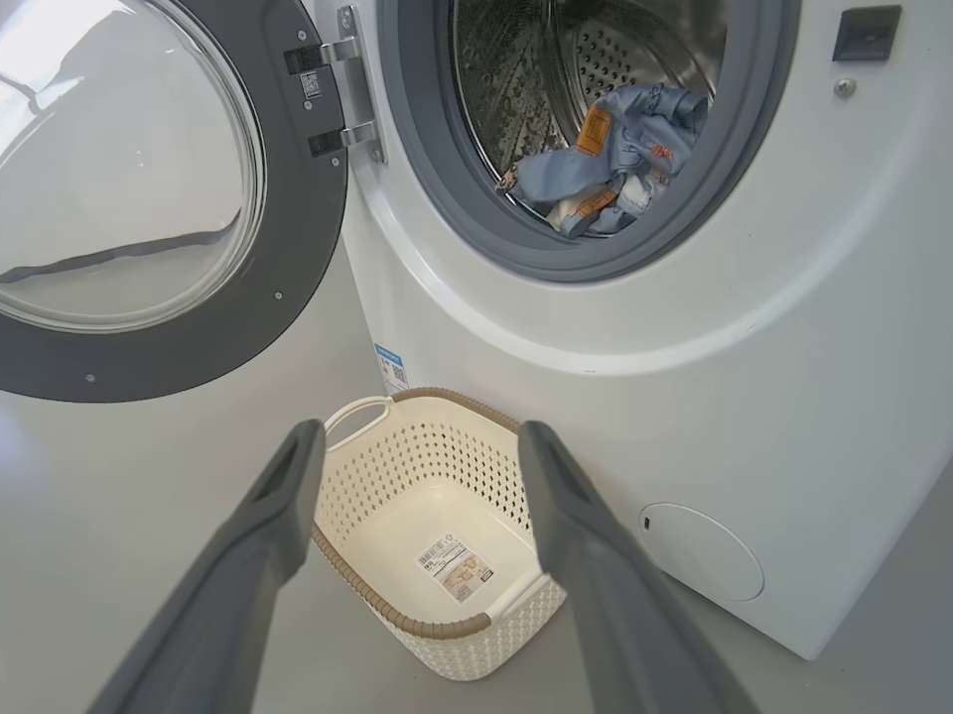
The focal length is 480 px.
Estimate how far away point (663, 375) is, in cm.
34.0
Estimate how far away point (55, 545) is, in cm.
66.0
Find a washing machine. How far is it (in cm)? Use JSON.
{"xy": [81, 172], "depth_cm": 38.3}
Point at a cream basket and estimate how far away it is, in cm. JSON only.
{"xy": [421, 522], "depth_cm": 57.6}
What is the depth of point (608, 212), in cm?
42.1
